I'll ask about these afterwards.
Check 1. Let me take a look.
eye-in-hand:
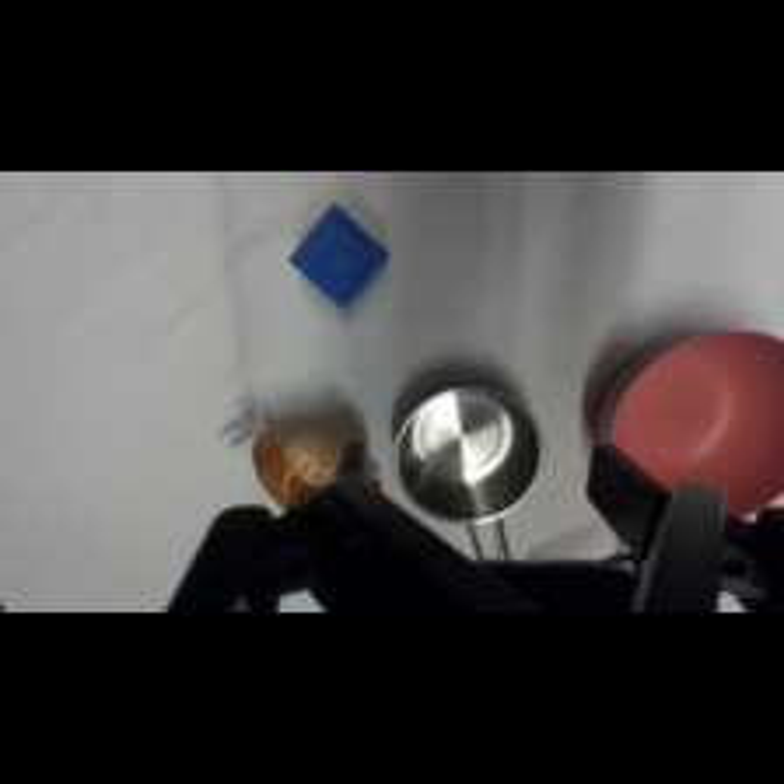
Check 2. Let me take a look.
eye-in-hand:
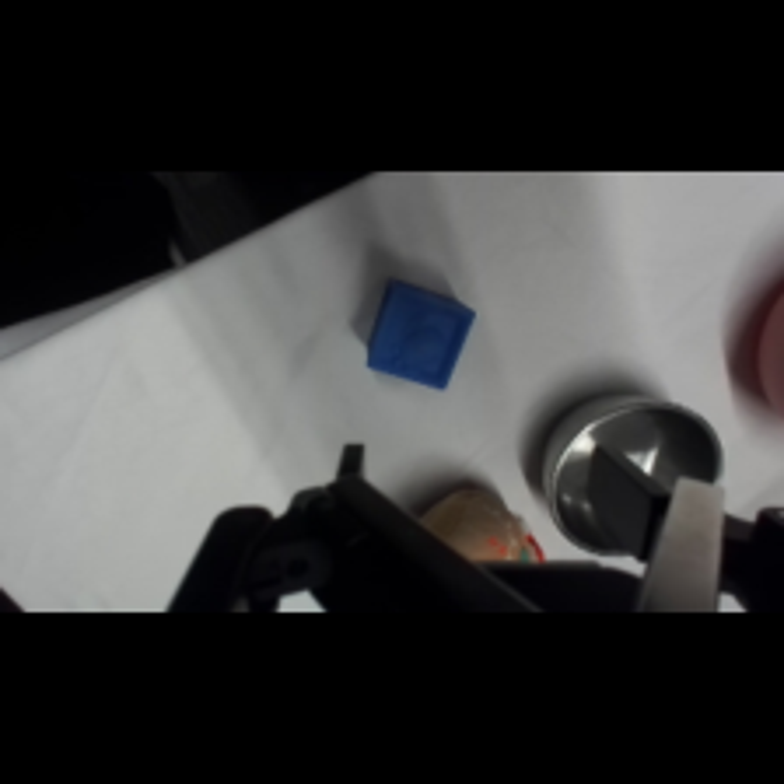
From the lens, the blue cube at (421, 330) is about 0.271 m away.
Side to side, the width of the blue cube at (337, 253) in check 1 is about 0.055 m.
